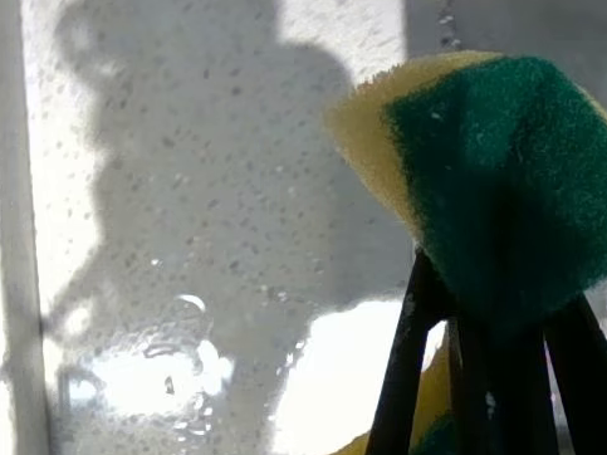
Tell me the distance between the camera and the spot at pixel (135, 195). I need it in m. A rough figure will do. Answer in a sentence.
It's about 0.34 m away.

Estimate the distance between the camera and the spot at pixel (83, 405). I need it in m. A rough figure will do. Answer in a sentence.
It's 0.33 m away.

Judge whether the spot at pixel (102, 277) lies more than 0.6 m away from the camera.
no

